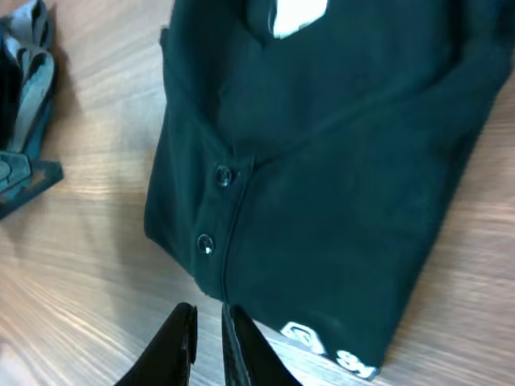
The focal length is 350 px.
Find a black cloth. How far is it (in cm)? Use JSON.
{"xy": [325, 119], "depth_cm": 17.6}
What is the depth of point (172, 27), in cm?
21.9
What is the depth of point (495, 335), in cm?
15.2
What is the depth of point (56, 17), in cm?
46.8
